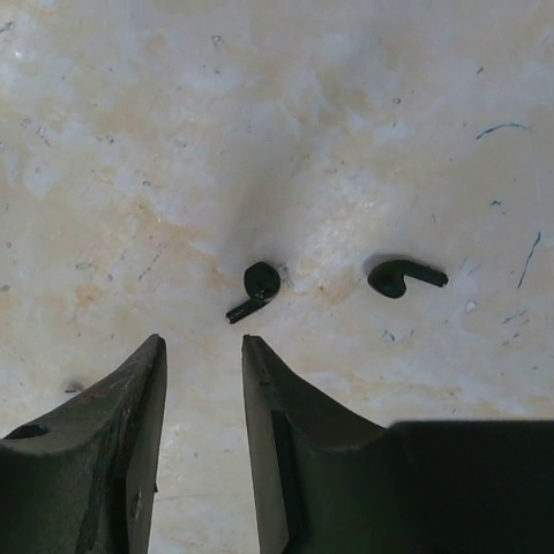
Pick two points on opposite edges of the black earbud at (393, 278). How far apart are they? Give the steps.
Actual size ≈ 2.8 cm
Opposite edges: (371, 284), (435, 268)
Size in the image = √((435 − 371)² + (284 − 268)²) = 66 px
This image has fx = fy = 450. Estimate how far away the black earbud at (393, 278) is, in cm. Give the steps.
Depth = focal length × actual size ÷ size in the image = 450 × 2.8 ÷ 66 = 19.1 cm
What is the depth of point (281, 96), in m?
0.17
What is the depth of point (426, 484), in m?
0.03
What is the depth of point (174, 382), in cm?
22.4
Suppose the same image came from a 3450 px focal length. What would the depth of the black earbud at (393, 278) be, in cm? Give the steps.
Depth = focal length × actual size ÷ size in the image = 3450 × 2.8 ÷ 66 = 146.4 cm
